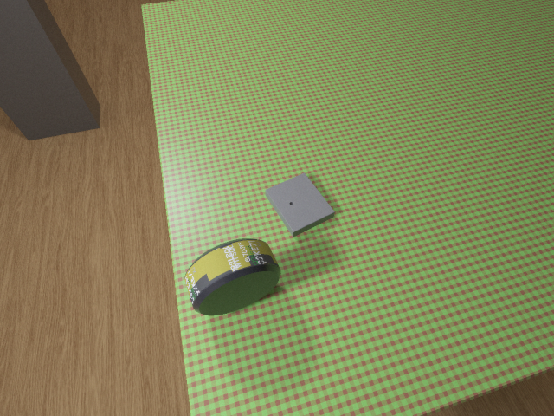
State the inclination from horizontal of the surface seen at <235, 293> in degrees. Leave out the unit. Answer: 90
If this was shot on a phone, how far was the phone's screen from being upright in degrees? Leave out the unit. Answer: 56
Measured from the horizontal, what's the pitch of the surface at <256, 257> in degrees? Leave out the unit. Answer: 32
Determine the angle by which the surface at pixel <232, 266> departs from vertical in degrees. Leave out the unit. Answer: 90
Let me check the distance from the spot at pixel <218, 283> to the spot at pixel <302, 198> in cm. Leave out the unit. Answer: 16.9
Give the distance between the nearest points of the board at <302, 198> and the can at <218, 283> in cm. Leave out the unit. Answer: 5.0
